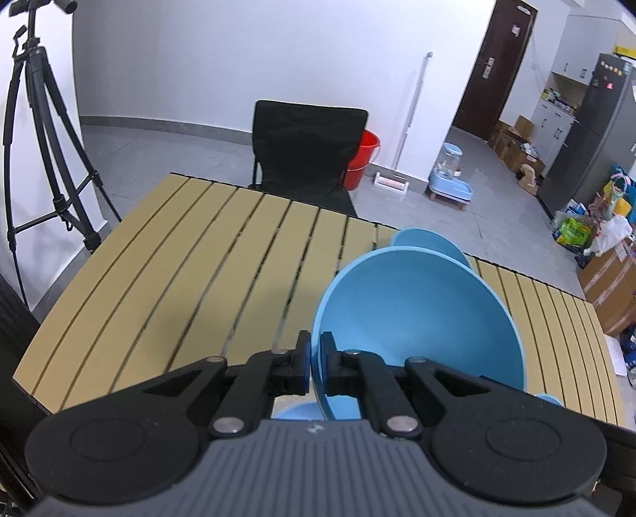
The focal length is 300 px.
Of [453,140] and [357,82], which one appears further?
[453,140]

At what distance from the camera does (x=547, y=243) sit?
1.767 m

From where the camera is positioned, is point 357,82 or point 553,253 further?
point 553,253

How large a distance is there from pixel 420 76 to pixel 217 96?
1.202 metres

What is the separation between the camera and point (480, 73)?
268.2 centimetres

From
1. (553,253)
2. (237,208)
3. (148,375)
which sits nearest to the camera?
(148,375)

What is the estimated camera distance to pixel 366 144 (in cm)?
152.8

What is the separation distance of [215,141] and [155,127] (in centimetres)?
54.4

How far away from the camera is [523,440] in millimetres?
44

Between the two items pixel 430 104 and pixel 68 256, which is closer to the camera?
pixel 68 256

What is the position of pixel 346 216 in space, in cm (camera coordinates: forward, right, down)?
(58.9, 5.7, -9.8)

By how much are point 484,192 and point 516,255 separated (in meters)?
0.735

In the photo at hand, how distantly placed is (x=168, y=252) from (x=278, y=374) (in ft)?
1.383

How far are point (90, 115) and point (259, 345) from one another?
2.737 metres

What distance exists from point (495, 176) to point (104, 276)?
2.965m

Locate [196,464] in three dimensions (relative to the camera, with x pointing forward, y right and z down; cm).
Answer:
(4.4, -2.4, 3.8)

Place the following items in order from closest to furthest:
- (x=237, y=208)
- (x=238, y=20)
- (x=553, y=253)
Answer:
(x=237, y=208) < (x=238, y=20) < (x=553, y=253)

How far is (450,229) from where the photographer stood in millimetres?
1535

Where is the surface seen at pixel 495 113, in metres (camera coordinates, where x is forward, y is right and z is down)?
(2.973, 2.300, -1.968)

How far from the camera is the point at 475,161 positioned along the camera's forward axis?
251.5 cm

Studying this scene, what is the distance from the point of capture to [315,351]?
0.131 meters

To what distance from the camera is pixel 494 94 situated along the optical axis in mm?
2804

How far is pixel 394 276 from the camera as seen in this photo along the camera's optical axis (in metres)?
0.192
